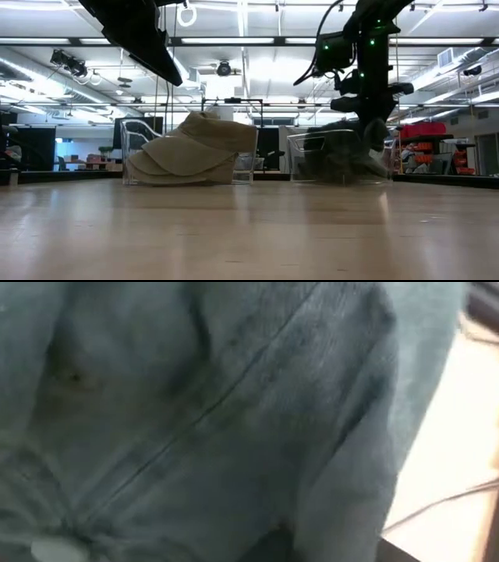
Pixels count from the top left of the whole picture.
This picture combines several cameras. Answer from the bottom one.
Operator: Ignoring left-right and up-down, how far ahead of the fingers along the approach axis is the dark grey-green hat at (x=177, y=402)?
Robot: 0.7 centimeters.
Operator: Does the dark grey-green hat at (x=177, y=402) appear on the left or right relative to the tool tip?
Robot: Left.
